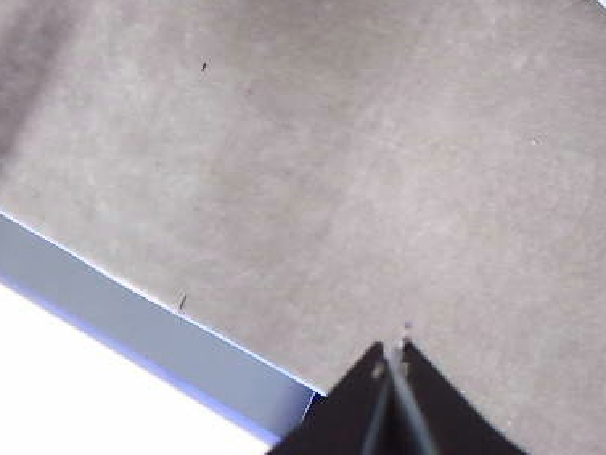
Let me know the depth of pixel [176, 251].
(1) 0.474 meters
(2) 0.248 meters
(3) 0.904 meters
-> 1
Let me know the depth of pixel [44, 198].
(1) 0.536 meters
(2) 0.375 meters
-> 1
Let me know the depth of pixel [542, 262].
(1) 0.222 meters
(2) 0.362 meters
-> 2
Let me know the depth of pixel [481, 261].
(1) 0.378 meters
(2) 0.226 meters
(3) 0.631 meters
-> 1
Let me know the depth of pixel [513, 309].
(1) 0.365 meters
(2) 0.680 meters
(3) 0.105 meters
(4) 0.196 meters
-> 1
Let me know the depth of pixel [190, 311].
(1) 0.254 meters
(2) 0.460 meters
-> 2
